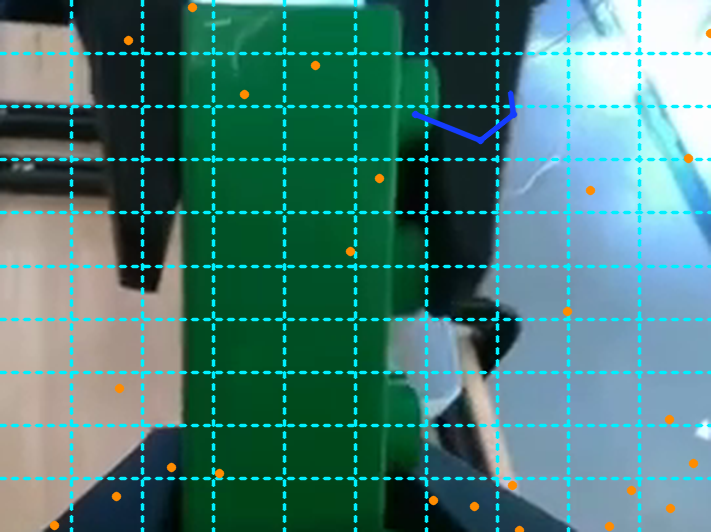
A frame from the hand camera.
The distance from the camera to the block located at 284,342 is 8.7 cm.
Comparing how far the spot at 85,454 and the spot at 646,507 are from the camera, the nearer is the spot at 85,454.
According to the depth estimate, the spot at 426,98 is 9.7 cm from the camera.
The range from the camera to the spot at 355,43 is 8.7 cm.
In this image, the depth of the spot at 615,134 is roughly 240.5 cm.
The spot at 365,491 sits 8.9 cm from the camera.
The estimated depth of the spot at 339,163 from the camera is 8.7 cm.
